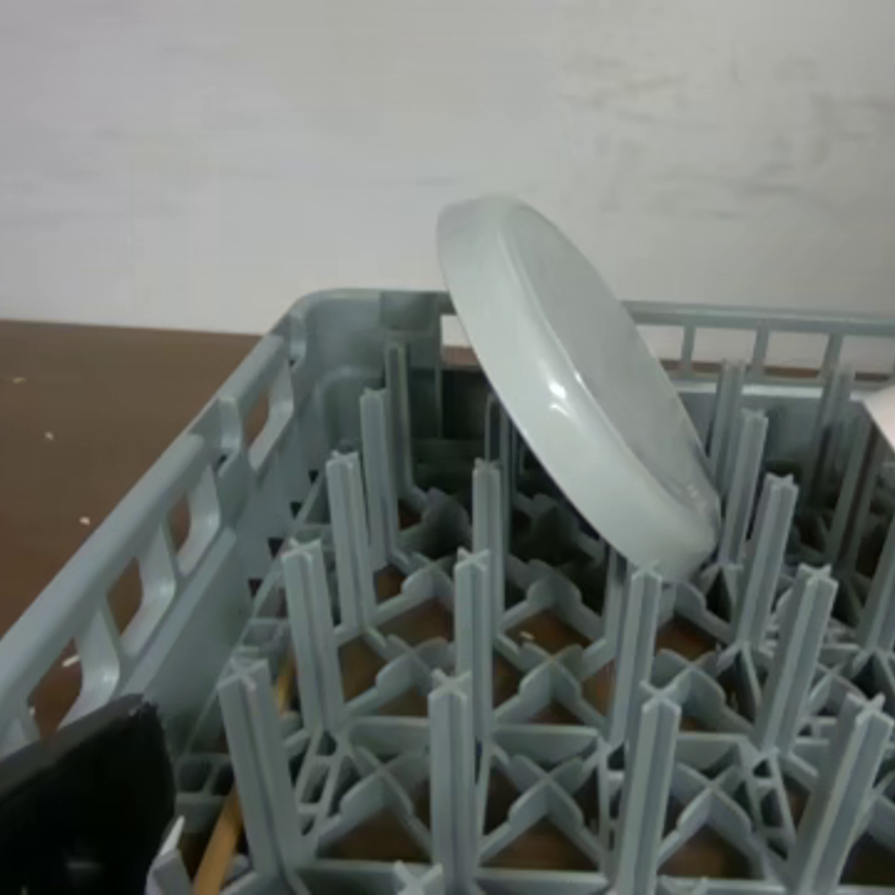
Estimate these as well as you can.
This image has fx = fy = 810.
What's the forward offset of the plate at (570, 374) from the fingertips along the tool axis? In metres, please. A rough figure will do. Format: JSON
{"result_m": 0.18}
